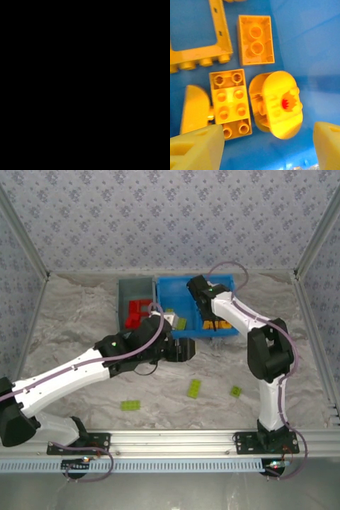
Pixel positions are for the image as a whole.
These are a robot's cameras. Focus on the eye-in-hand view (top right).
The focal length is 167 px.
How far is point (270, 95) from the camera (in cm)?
15.0
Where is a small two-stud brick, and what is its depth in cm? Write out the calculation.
Pixel: (254, 39)
Endpoints: (254, 15), (257, 64)
Span in the image = √((257 - 254)² + (64 - 15)²) = 49 px
Real span ≈ 4.8 cm
Distance = focal length · real span / span in the image = 167 · 4.8 / 49 = 16.4 cm
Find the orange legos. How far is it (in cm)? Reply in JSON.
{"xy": [230, 102], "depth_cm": 15.2}
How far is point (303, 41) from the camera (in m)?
0.15
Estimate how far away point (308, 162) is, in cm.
13.8
